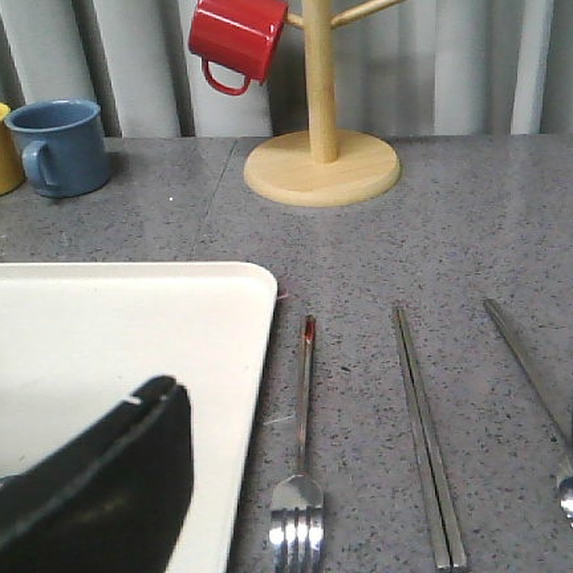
wrist camera: gripper needs up or down to point at the thin metal utensil @ (x=452, y=545)?
(A) down
(B) up
Answer: A
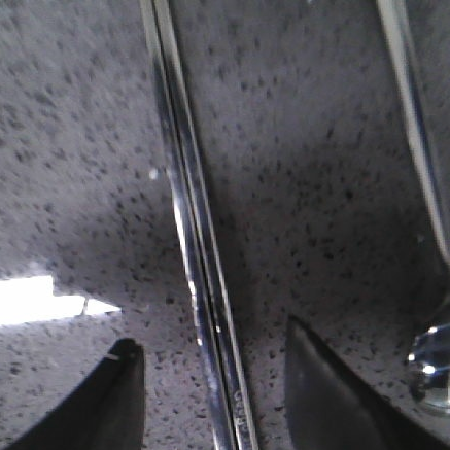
wrist camera: gripper needs up or down to point at the thin metal utensil @ (x=235, y=437)?
(A) up
(B) down
Answer: B
